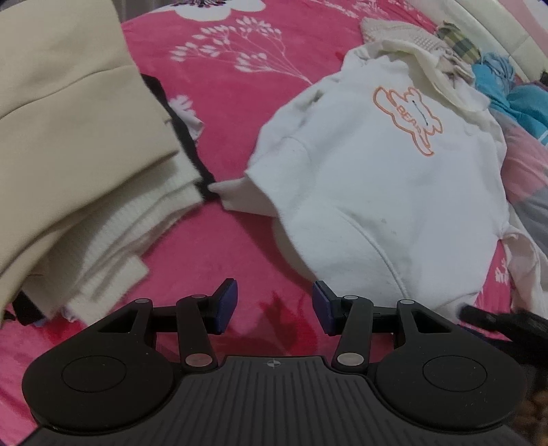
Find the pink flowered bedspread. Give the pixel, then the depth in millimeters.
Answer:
(239, 247), 228 millimeters

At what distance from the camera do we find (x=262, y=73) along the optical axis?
0.980ft

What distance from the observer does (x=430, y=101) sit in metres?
0.401

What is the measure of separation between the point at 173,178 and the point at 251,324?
137 millimetres

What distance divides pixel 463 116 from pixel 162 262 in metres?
0.631

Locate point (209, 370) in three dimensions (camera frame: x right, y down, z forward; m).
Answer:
(-0.018, 0.037, 0.061)

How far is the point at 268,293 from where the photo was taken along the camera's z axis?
223mm

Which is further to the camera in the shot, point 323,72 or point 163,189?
point 323,72

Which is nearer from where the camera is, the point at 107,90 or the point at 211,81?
the point at 107,90

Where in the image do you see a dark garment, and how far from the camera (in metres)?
(186,137), 0.229 metres

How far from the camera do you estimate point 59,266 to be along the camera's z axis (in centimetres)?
13.2

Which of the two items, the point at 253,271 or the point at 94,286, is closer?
the point at 94,286

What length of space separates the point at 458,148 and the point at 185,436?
0.529m

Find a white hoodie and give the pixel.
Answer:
[376, 178]

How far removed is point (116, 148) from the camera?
5.40 inches

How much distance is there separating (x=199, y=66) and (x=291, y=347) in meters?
0.343

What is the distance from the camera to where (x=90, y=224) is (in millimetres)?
146

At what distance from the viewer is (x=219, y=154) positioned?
24.7 cm

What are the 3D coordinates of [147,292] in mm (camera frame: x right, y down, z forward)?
(-109, 51, 193)

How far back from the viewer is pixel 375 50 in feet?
1.279
